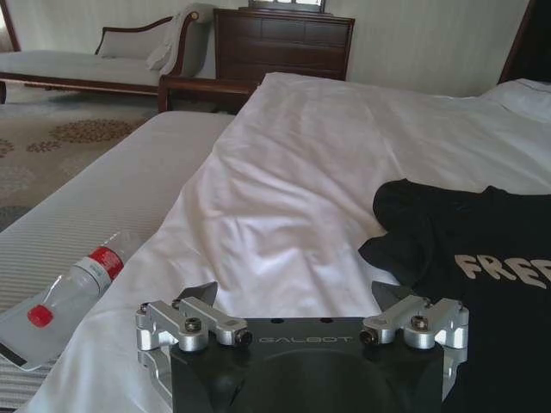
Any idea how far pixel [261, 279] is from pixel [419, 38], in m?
about 3.527 meters
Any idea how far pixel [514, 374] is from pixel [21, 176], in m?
about 2.289 meters
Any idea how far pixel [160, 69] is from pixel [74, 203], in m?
about 2.328 meters
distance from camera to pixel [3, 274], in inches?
about 24.5 inches
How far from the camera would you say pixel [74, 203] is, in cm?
about 85.4 centimeters
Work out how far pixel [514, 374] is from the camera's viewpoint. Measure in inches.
about 12.1 inches
